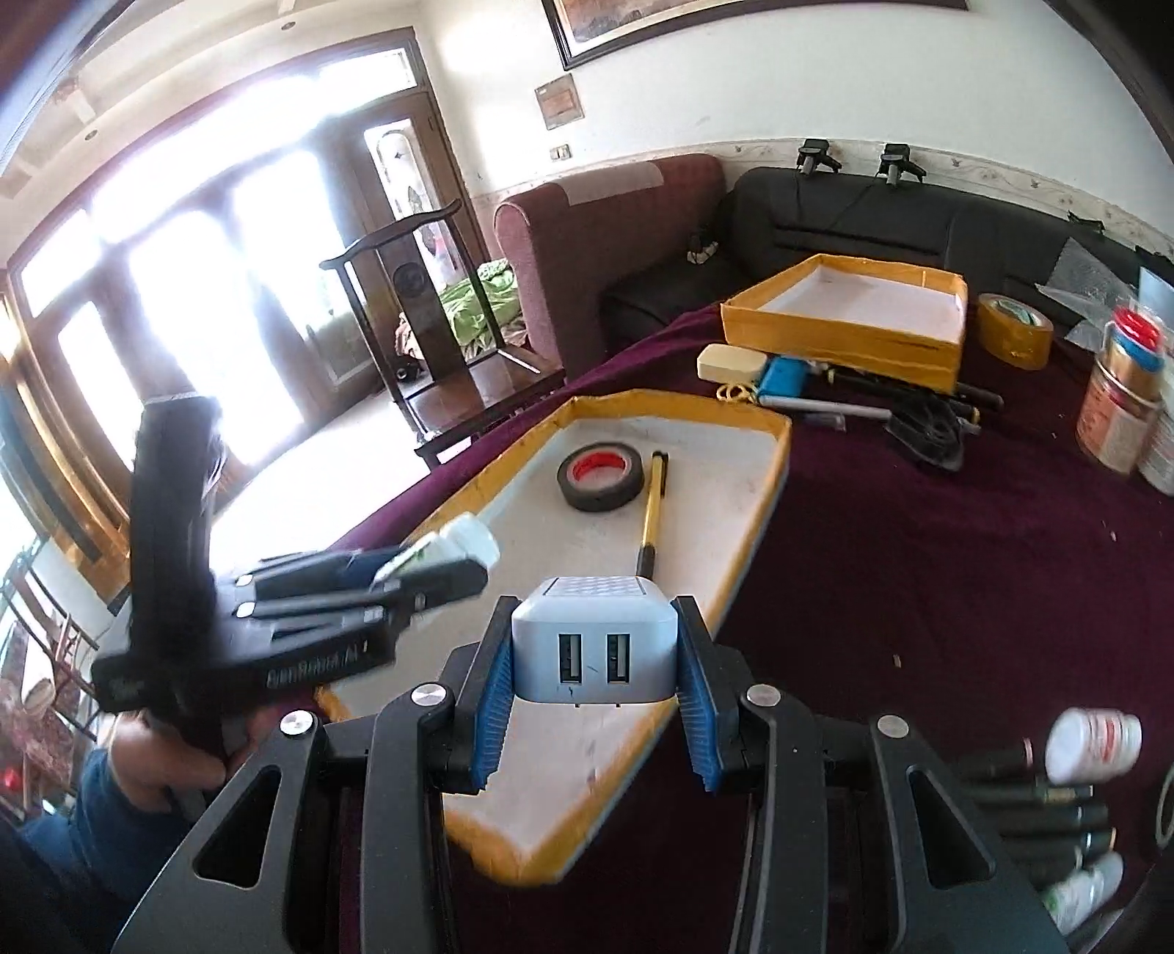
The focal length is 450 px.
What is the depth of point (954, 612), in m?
0.18
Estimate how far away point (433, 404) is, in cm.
117.4
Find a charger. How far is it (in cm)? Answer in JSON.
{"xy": [593, 646], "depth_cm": 9.9}
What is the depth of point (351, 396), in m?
2.70
